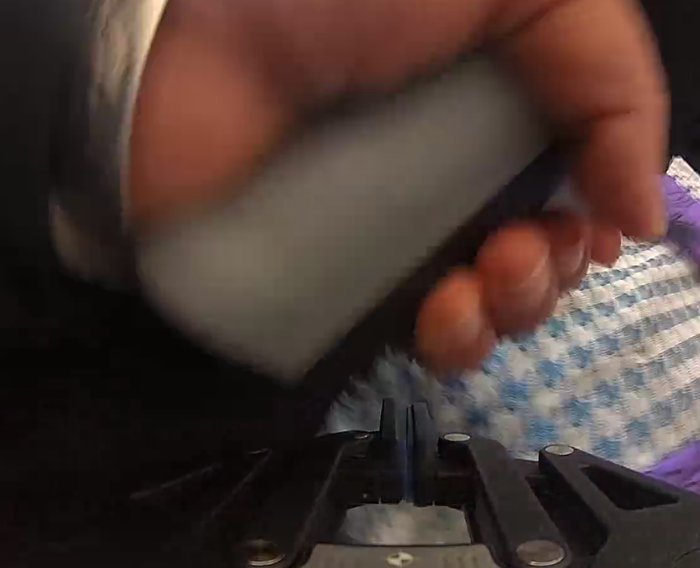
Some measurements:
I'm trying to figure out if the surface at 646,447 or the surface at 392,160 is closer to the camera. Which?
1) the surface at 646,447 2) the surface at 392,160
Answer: 2
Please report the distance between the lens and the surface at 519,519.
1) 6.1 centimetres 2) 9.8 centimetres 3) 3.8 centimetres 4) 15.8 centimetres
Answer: 1
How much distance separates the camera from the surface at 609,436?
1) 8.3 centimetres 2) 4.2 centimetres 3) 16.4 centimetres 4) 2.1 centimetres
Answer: 3
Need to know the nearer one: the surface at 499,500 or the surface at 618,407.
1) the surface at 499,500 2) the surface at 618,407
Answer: 1
